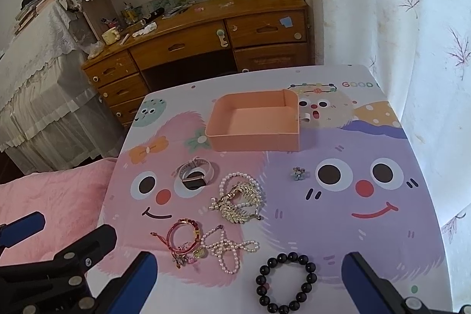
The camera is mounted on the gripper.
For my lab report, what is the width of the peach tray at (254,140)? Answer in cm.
18.3 centimeters
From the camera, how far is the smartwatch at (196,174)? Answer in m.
0.445 meters
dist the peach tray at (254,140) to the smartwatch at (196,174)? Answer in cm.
13.1 centimeters
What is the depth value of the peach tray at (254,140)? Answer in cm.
41.8 centimeters
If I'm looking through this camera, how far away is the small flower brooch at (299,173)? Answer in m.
0.390 meters
